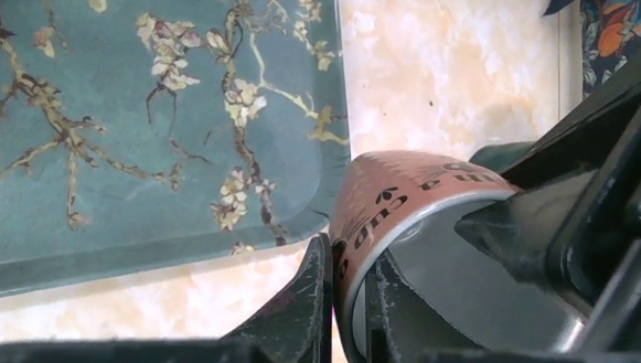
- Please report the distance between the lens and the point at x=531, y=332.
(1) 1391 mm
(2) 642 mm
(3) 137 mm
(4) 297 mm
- 3
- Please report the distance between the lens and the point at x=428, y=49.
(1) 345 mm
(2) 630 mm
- 1
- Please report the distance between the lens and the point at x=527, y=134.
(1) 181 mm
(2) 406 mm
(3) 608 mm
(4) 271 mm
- 2
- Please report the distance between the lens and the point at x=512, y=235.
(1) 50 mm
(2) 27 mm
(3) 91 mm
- 3
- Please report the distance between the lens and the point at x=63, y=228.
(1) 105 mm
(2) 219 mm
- 2
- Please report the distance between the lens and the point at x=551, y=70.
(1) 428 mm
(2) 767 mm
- 1
